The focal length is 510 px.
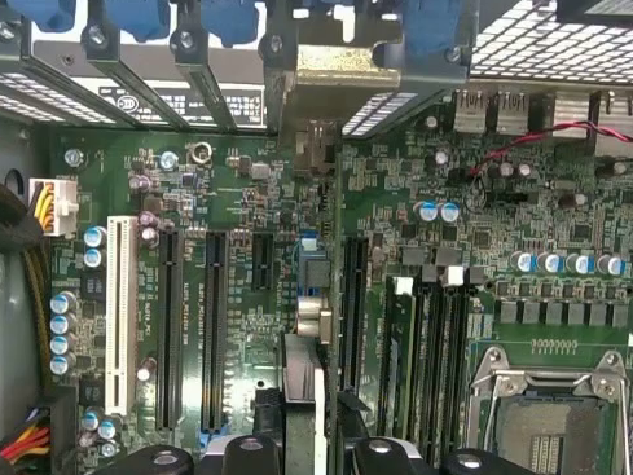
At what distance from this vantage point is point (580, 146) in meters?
0.22

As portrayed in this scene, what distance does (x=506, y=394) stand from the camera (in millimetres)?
235

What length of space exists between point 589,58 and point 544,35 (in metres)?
0.03

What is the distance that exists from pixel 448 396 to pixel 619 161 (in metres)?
0.13

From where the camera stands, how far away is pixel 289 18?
11.5 cm

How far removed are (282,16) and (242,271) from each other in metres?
0.13

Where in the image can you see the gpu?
[304, 378]

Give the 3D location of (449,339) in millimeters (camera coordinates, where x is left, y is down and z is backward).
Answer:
(-60, 47, -235)

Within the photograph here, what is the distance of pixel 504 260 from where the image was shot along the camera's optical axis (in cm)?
23.7

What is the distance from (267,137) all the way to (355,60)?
0.11 meters

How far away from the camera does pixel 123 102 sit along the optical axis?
165mm

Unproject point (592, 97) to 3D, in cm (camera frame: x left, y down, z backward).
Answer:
(-10.9, -5.5, -20.8)

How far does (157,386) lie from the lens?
8.79 inches

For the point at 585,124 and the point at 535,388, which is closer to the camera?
the point at 585,124

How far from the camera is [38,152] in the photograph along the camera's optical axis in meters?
0.22

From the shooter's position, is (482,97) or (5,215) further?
(482,97)

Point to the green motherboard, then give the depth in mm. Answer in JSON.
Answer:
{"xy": [256, 221], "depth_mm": 226}

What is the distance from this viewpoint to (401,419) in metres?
0.23

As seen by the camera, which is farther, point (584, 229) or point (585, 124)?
point (584, 229)

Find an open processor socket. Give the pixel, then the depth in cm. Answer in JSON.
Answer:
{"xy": [548, 414], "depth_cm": 24.2}
